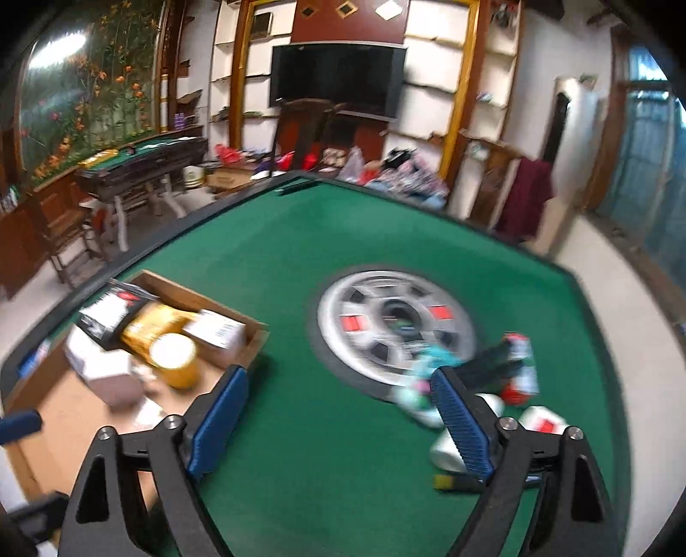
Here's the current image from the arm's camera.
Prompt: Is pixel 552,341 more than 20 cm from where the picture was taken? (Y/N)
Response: Y

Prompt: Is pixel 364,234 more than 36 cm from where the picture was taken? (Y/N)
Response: Y

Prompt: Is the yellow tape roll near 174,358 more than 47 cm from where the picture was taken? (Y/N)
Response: N

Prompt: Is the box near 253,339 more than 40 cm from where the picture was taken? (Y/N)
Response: N

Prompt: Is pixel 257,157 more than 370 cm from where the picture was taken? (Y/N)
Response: N

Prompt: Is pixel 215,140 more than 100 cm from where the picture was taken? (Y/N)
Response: Y

